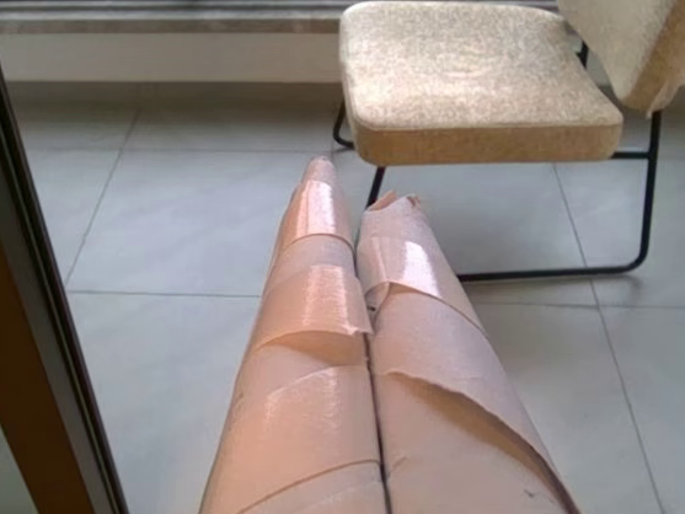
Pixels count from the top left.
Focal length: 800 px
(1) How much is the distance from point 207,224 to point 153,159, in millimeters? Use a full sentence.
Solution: Between point 207,224 and point 153,159, the distance is 347mm.
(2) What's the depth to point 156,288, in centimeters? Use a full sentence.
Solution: Along the camera's viewing axis, point 156,288 is 183.5cm out.
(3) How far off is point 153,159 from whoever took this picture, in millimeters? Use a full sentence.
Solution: The distance between the lens and point 153,159 is 2229mm.
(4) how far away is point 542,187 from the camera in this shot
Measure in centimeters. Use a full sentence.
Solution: Point 542,187 sits 210.5cm from the camera.
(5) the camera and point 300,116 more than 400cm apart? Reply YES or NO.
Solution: NO
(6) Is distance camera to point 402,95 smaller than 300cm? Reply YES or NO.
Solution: YES
